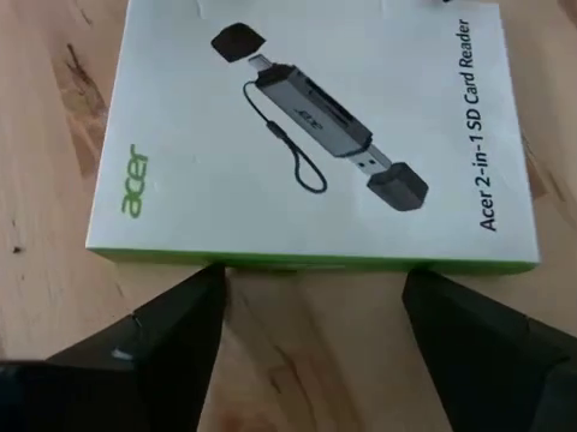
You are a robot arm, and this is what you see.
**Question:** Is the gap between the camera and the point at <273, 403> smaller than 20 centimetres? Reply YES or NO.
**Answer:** YES

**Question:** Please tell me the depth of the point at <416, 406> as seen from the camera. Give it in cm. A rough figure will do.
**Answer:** roughly 10 centimetres

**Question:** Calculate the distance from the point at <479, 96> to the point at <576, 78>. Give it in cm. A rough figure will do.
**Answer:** roughly 5 centimetres

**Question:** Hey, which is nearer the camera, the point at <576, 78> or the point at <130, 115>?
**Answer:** the point at <130, 115>

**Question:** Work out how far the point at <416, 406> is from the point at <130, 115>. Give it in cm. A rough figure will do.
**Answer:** roughly 11 centimetres

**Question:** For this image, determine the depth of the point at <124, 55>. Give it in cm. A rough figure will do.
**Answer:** roughly 11 centimetres

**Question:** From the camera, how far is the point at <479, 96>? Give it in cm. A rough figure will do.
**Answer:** roughly 11 centimetres

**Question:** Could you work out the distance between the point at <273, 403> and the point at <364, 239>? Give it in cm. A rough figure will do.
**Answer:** roughly 5 centimetres

